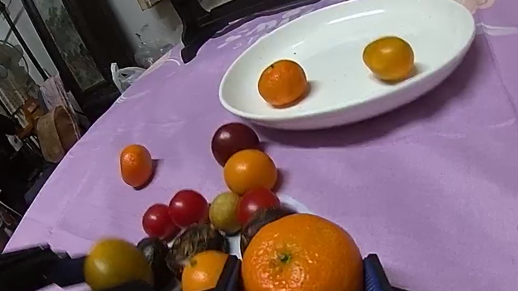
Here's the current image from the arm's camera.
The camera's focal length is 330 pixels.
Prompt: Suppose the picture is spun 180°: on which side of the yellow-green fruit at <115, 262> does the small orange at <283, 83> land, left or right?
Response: Left.

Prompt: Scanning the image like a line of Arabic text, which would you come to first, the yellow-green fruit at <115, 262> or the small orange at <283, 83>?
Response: The small orange.

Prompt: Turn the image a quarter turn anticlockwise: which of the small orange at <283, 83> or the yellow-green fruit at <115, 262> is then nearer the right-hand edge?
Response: The yellow-green fruit.

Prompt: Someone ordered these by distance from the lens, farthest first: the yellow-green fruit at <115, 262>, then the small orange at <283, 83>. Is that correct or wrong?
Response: Wrong.

